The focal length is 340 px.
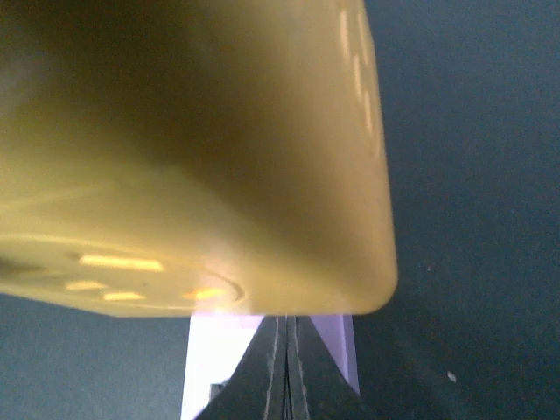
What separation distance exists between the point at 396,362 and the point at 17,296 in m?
0.18

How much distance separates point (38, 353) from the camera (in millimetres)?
154

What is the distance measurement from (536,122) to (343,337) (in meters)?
0.12

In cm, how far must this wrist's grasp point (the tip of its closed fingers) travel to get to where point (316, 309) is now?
1.1

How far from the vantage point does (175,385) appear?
0.13 metres

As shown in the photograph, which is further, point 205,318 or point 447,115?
point 447,115

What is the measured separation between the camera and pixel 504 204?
0.12 meters

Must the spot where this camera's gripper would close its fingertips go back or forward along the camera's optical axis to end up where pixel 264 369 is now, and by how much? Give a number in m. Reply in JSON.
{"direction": "back", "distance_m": 0.029}

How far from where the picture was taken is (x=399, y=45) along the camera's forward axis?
17.3cm

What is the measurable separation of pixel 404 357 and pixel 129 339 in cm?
10.9

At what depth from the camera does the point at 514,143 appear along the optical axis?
13.4cm

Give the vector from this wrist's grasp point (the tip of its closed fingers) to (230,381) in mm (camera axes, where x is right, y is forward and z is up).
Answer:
(-11, -37, 4)

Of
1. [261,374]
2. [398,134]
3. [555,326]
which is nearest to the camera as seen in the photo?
[261,374]

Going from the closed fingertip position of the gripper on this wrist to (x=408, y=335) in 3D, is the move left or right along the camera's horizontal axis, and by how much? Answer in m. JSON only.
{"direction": "right", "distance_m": 0.042}

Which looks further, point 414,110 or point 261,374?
point 414,110

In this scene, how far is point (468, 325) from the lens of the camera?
0.11 meters

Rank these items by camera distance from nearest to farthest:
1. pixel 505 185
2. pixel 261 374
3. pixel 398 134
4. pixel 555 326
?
pixel 261 374 < pixel 555 326 < pixel 505 185 < pixel 398 134

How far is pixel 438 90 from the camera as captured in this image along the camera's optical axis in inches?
6.09

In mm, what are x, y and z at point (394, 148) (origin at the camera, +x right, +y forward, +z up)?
(51, 148, 27)

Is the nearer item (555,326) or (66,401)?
(555,326)

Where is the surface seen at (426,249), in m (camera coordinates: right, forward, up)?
(0.055, 0.126, -0.014)

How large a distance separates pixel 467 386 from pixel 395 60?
0.14 meters

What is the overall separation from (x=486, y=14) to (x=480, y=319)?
14.8 cm

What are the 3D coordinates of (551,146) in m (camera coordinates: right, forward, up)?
(0.105, 0.129, 0.025)

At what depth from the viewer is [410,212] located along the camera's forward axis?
134 millimetres

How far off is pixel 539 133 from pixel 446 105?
0.04 metres

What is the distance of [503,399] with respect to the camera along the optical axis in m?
0.10
